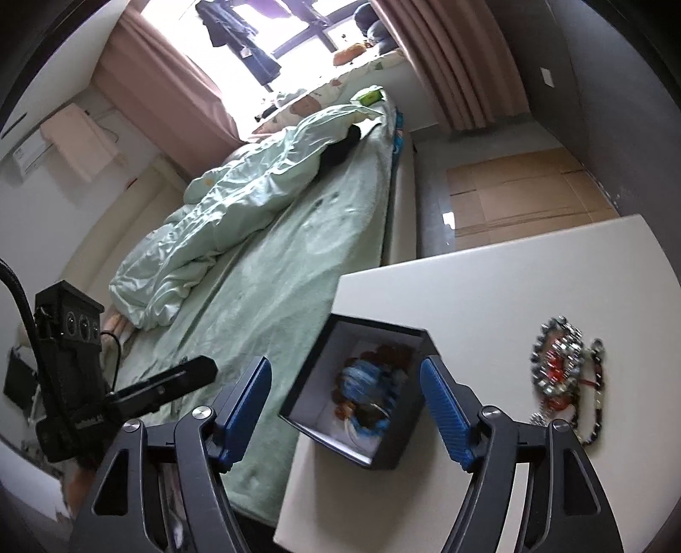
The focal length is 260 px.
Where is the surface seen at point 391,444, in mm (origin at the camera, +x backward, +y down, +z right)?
(-170, 112, 35)

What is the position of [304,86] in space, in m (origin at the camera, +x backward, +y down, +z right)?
(-1.552, -1.593, -0.305)

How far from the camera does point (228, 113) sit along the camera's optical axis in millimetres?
1356

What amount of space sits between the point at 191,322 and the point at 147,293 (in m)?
0.661

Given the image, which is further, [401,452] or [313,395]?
[313,395]

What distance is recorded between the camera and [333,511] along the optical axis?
0.180 m

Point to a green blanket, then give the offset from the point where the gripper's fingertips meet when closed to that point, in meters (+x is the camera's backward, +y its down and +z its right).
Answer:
(264, 272), offset (-0.381, -0.077, -0.161)

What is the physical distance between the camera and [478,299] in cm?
23.9

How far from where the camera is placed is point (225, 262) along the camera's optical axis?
70.0cm

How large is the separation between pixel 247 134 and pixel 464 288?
6.255ft

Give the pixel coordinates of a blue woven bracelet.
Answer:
(362, 377)

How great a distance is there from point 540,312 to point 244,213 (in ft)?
2.265

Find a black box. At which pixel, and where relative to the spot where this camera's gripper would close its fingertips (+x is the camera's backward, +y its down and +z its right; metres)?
(315, 353), offset (-0.113, 0.021, -0.028)

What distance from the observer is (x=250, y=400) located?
8.8 centimetres

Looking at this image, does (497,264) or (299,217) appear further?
(299,217)

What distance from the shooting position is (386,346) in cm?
24.9

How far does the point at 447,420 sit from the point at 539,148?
141.1 centimetres

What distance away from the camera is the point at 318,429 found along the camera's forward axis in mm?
237

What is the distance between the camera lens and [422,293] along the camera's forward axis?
28.2cm

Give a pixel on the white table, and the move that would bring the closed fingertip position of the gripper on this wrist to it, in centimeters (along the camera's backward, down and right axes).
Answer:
(490, 289), offset (-10.8, -4.0, 14.6)

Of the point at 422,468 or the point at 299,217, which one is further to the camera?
the point at 299,217
